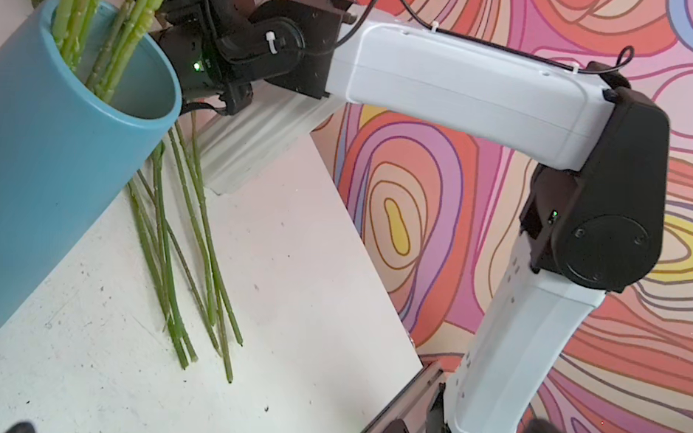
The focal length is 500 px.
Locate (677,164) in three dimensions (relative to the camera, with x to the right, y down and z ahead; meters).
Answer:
(0.419, -0.067, 0.706)

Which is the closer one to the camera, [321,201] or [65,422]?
[65,422]

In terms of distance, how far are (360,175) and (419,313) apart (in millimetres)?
238

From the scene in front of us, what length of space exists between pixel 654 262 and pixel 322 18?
0.905 feet

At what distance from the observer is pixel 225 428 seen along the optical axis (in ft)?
1.425

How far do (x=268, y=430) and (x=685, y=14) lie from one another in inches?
27.52

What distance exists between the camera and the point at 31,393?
0.311 m

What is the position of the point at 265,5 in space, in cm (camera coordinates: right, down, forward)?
(-6.1, -14.7, 35.1)

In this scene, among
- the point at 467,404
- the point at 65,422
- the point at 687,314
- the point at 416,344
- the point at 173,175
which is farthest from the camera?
the point at 416,344

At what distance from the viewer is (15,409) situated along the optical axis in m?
0.299

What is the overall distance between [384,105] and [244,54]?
0.108 m

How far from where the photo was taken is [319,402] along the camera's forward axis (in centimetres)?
55.8

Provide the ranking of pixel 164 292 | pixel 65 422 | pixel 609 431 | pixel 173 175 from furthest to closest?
pixel 609 431 → pixel 173 175 → pixel 164 292 → pixel 65 422

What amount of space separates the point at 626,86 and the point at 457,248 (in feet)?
1.566

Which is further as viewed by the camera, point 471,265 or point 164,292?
point 471,265

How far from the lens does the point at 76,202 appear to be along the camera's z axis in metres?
0.208

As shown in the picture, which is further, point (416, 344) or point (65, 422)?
point (416, 344)

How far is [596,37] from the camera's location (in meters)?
0.731

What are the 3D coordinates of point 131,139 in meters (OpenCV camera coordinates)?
(-0.090, -0.030, 0.194)

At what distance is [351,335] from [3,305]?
1.545 ft

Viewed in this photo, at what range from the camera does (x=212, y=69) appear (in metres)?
0.364

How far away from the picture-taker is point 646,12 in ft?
2.313

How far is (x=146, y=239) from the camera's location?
0.447m
